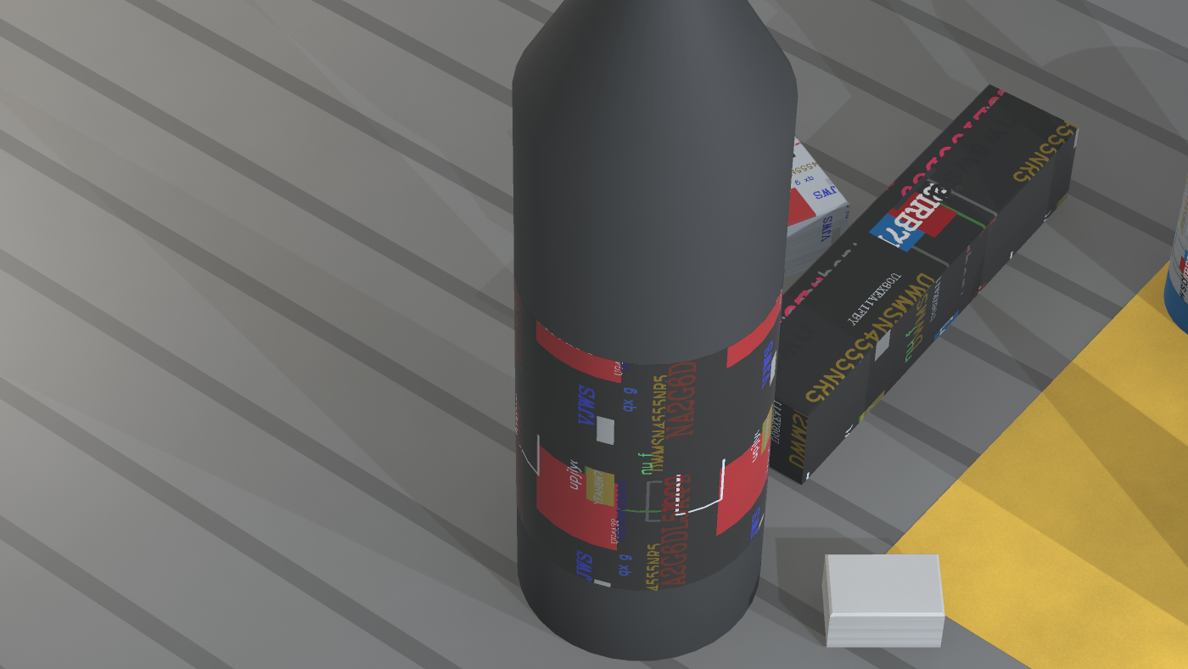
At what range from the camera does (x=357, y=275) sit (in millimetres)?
1244

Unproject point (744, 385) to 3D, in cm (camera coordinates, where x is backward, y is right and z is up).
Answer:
(-103.1, 4.9, -1.6)

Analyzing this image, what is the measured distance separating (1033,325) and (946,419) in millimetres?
61

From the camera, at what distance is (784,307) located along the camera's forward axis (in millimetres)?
1180

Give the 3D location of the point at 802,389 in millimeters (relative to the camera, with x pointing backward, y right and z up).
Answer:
(-1153, 76, -20)

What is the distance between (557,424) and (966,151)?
27.1cm

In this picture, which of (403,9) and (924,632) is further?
(403,9)

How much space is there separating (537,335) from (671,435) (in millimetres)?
55

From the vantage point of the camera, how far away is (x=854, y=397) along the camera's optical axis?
117.6 centimetres

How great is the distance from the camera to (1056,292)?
124.2cm

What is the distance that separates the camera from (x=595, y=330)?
3.275ft

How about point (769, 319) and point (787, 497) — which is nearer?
point (769, 319)

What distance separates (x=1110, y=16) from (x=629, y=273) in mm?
447

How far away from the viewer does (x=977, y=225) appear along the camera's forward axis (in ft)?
3.972

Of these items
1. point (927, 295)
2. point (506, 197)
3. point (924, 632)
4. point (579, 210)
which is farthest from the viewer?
point (506, 197)

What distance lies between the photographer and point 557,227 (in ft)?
3.201

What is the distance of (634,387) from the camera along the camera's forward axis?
1.013 meters

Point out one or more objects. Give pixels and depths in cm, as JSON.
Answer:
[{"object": "box", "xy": [911, 269], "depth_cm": 119.4}]
